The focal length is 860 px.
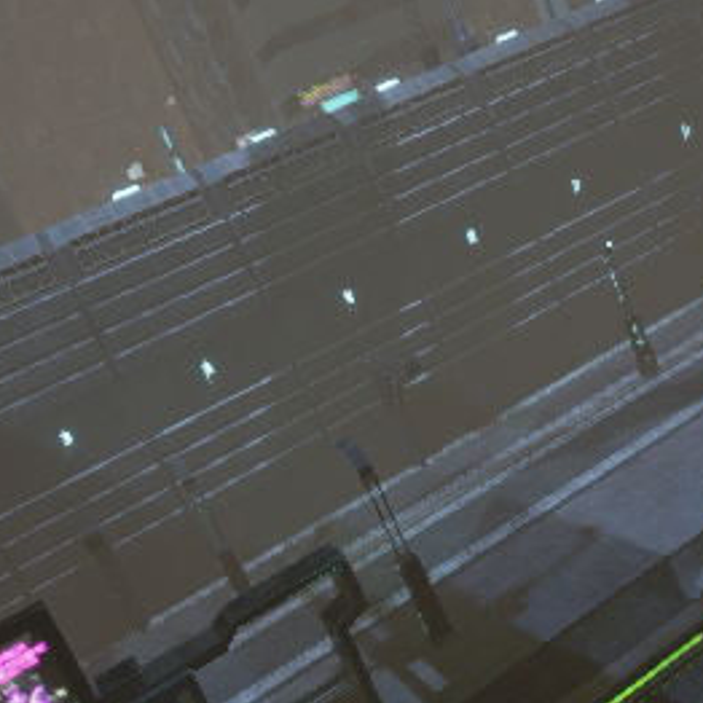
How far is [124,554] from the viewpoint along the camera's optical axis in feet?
100

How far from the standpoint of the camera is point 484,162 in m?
35.4

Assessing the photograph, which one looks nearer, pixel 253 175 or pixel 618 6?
pixel 253 175

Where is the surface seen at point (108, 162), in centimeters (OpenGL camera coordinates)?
(-1871, 1457, -6650)

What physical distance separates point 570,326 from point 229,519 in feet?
55.2

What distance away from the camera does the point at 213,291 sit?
103 feet

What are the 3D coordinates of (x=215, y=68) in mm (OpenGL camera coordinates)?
(-7379, 15418, -47026)

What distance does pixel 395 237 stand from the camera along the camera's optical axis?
112 feet

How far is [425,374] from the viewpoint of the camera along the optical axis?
114 ft

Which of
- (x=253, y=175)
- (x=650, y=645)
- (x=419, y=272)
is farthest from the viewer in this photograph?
(x=419, y=272)

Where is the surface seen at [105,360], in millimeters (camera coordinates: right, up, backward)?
(-8612, -332, -30178)

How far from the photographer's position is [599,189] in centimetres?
3781

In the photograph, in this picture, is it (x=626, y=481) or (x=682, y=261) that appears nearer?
(x=626, y=481)

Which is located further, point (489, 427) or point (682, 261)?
point (682, 261)

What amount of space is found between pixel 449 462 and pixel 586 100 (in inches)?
665

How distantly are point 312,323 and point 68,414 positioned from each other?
375 inches

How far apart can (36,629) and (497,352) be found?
22873mm

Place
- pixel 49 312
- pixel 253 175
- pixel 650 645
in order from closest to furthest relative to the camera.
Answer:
1. pixel 650 645
2. pixel 49 312
3. pixel 253 175

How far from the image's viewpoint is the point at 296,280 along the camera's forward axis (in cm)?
3258

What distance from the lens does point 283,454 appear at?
32564 millimetres

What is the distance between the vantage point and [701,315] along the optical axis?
37302 millimetres

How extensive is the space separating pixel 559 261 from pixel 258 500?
16258 millimetres

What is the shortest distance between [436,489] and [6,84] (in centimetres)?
4952
